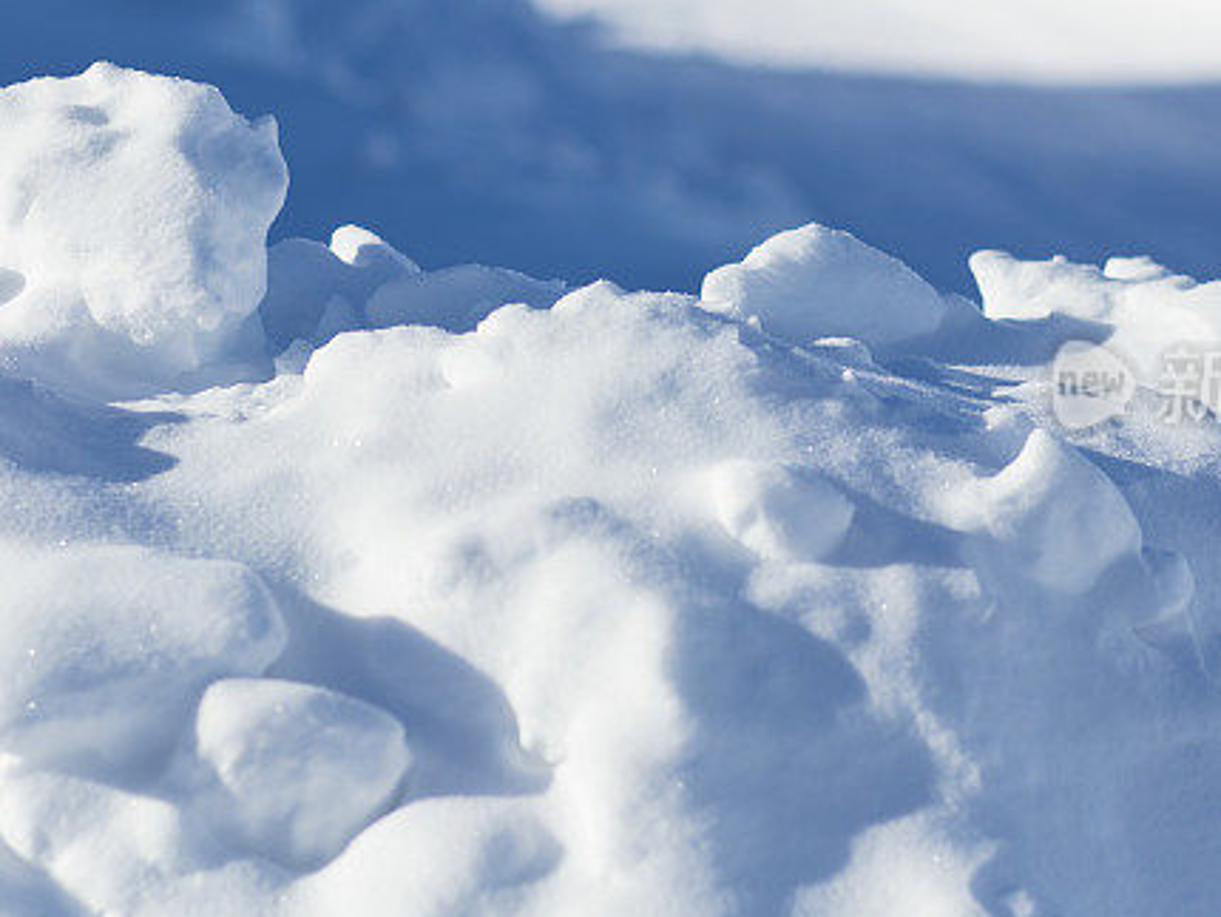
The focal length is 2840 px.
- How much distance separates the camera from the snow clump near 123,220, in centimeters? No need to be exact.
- 167 cm.
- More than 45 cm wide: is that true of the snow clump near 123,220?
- No.
